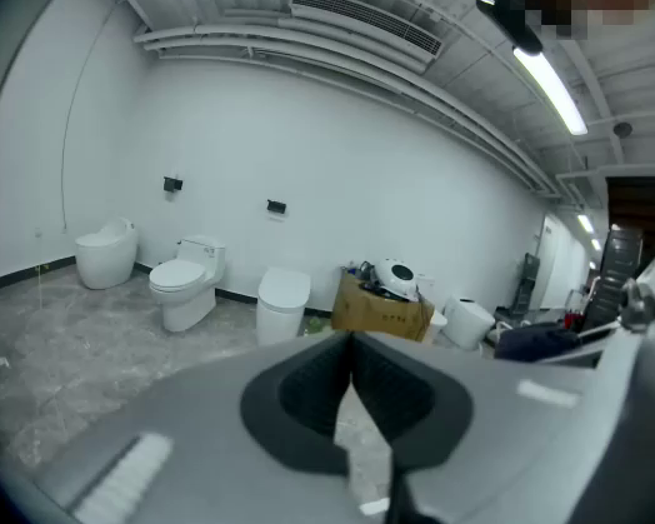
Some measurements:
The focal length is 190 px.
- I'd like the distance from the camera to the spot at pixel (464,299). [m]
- 2.166 m
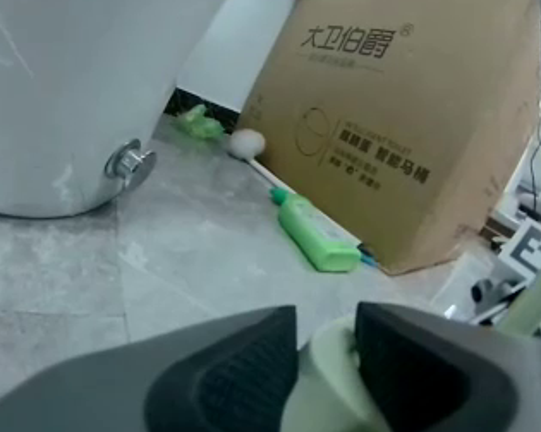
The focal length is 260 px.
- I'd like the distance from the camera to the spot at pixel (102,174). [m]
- 0.245 m
